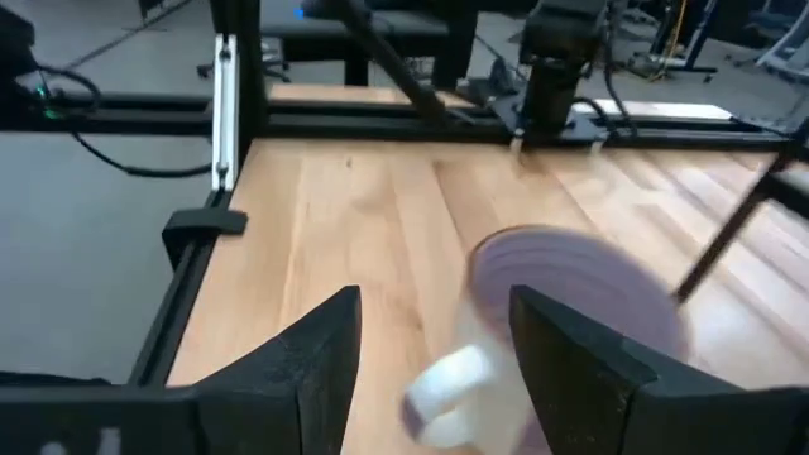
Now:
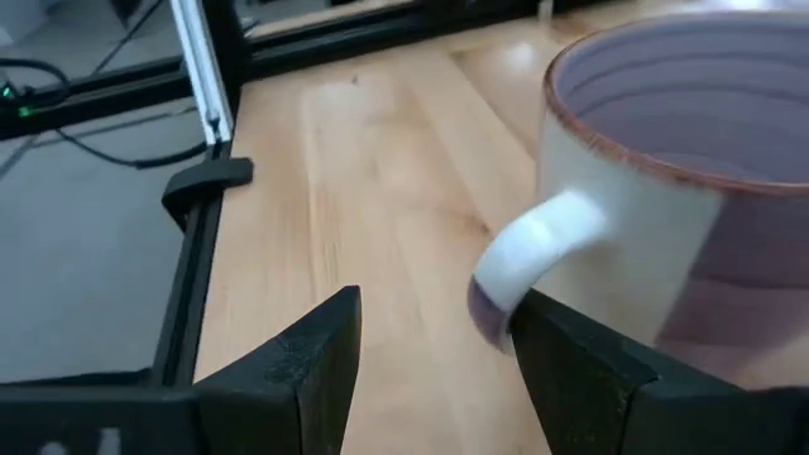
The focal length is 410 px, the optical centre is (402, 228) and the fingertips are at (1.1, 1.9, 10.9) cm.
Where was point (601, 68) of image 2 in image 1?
[524, 247]
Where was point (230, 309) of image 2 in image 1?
[203, 342]
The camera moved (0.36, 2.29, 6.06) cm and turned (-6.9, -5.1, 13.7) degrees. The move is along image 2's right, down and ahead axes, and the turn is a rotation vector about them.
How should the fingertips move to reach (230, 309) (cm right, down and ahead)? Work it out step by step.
In image 1: (203, 342)
Lens distortion: small
Corrected for the turn = (203, 342) rotated by (6.9, 5.1, -13.7) degrees = (276, 324)
Parallax in x = 276 - 230 = 46 px
Pixels from centre = 276 - 402 = -126 px
Depth = (focal length * move right - pixels from centre * move ahead) / parallax = (410 * 0.36 - (-126) * 6.06) / 46 = (147.6 - (-763.56)) / 46 = 911.16 / 46 = 19.8 cm
Right of the camera = (x - centre x) * depth / focal length = (230 - 402) * 19.8 / 410 = -8.3 cm
Down from the camera = (y - centre y) * depth / focal length = (309 - 228) * 19.8 / 410 = 3.9 cm
From the fingertips = (right, down, depth) - fingertips = (-8.3, 3.9, 19.8) - (1.1, 1.9, 10.9) = (-9.4, 2.0, 8.9) cm
Would closing now pinch that exact spot? no
